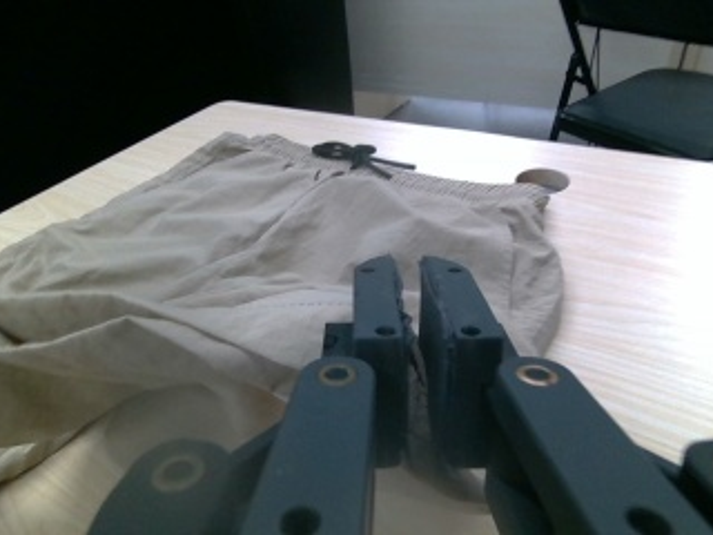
**Question:** How far does the cloth near (228, 244) lie from the point of view of this shot? Use a full sentence.
**Answer:** In this image, the depth of the cloth near (228, 244) is roughly 0.435 m.

**Question:** Not the pixel distance, the real one: how far is the point at (141, 228) from the cloth near (228, 244)? Use a full sentence.
**Answer:** As the crow flies, the point at (141, 228) to the cloth near (228, 244) is 0.119 m.

**Question:** Estimate how far from the lens the point at (141, 228) is. Use a full sentence.
**Answer:** The point at (141, 228) lies at roughly 0.491 m from the camera.

**Question:** Looking at this photo, is the point at (1, 143) farther from the camera than the point at (538, 163)?
**Answer:** Yes

**Question:** Does the point at (711, 99) lie farther from the camera than the point at (163, 210)?
**Answer:** Yes

**Question:** Which has the lower depth value, the point at (337, 513) or the point at (529, 181)? Use a full sentence.
**Answer:** For the point at (337, 513) versus the point at (529, 181), closer to the camera is the point at (337, 513).

**Question:** Q: distance between the point at (163, 210) and the point at (1, 143)? Use a full sentence.
**Answer:** The direct distance between the point at (163, 210) and the point at (1, 143) works out to 0.678 m.

**Question:** what's the real distance the point at (529, 181) to the point at (538, 163)
Use a full sentence.
**Answer:** The distance of the point at (529, 181) from the point at (538, 163) is about 0.037 m.

